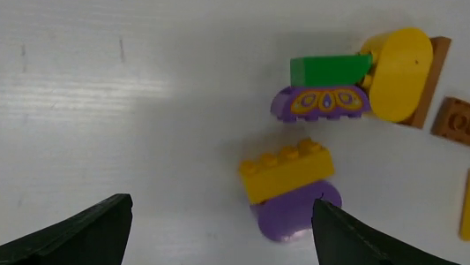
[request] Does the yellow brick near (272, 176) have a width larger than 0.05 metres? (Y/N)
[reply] N.
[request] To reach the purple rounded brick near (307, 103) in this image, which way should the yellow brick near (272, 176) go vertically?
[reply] Up.
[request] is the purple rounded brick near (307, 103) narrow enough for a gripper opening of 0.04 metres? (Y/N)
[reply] Y.
